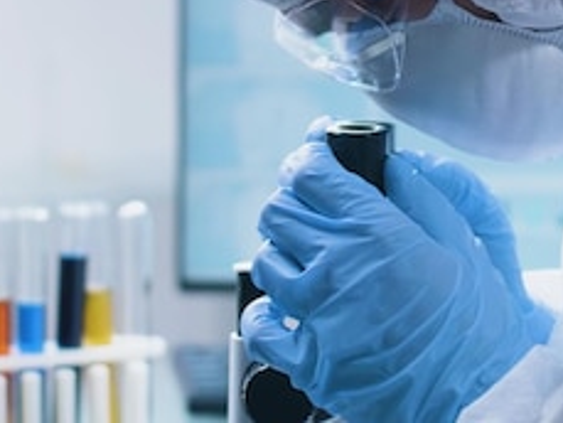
Test: the test tube at (30,276) width greater than 0.03 m?
Answer:
nope
